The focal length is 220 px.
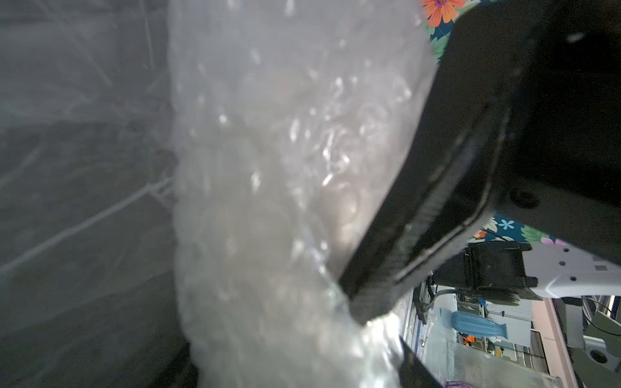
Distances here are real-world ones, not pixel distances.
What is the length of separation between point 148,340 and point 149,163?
5.4 centimetres

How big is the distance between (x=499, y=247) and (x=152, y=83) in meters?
0.465

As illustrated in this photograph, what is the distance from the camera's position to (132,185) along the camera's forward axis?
66 millimetres

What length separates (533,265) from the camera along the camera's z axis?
0.998ft

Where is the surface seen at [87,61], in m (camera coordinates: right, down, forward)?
(-0.059, -0.034, 0.059)

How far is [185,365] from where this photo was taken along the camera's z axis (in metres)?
0.067

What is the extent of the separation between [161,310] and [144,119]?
0.196ft

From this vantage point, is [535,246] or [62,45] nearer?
[62,45]

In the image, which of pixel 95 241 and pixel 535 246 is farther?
pixel 535 246

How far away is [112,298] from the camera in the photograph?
64 mm

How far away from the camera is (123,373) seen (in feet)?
0.216

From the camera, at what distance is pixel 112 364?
6.4 centimetres

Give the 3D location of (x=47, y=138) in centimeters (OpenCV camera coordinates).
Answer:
(-6.3, -1.3, 5.4)

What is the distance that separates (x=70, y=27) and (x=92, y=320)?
0.074m

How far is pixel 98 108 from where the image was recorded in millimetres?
60

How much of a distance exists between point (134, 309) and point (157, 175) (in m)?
0.040

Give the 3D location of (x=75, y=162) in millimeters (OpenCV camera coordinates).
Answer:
(-60, -8, 57)

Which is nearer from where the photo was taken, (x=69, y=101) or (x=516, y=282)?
(x=69, y=101)

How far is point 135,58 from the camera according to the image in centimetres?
6.7

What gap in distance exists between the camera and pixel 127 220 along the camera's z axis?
0.065 meters
